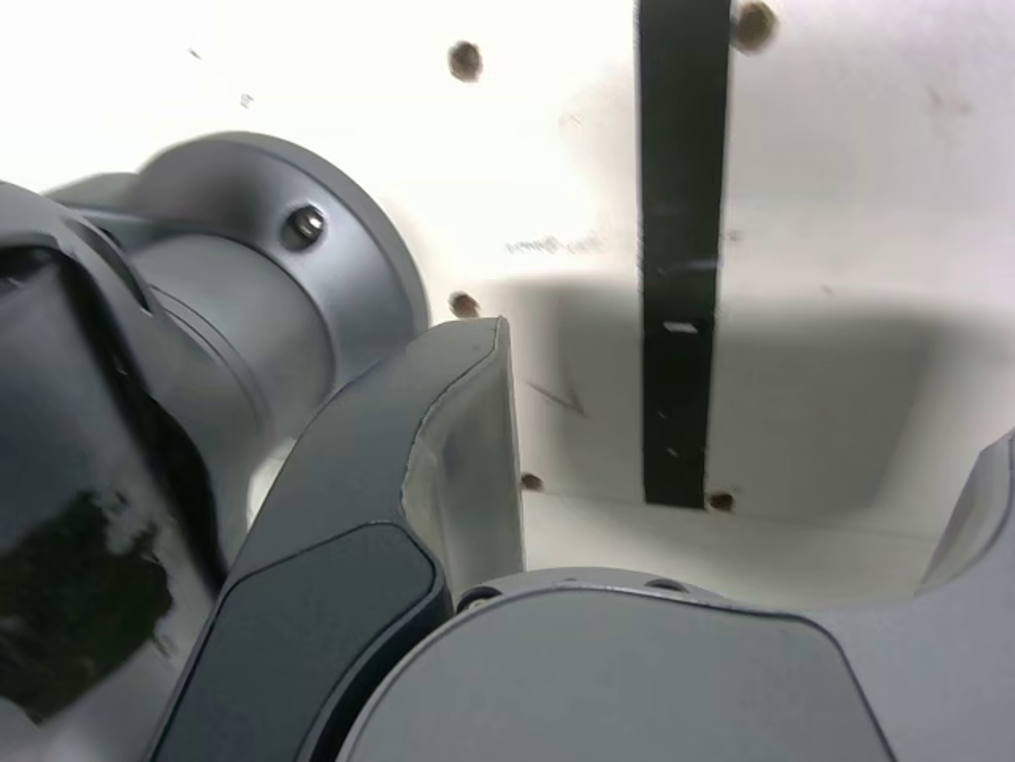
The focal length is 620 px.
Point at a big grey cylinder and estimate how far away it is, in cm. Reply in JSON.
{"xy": [238, 304], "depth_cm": 15.5}
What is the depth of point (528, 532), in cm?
23.5
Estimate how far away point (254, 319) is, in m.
0.157
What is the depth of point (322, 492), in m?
0.080
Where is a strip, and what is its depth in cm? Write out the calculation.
Location: (681, 238)
Edge pixels: (641, 254), (719, 254)
Size in the image = 719 - 641 = 78 px
Actual size ≈ 1.9 cm
Distance = focal length * actual size / size in the image = 620 * 1.9 / 78 = 15.1 cm
